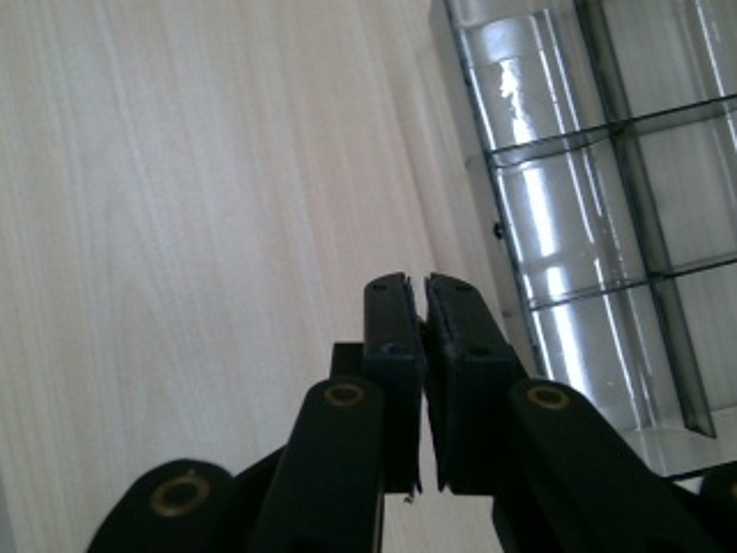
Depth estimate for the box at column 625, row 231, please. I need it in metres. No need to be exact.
Roughly 0.20 metres.
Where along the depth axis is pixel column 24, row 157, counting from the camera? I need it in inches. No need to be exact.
Approximately 8 inches.
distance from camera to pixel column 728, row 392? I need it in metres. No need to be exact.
0.20 metres, roughly.
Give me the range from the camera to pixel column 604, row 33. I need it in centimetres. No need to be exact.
About 21 centimetres from the camera.
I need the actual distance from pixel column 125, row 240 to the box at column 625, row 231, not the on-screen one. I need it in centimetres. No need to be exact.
Around 21 centimetres, point to point.
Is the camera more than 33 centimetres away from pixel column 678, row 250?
No
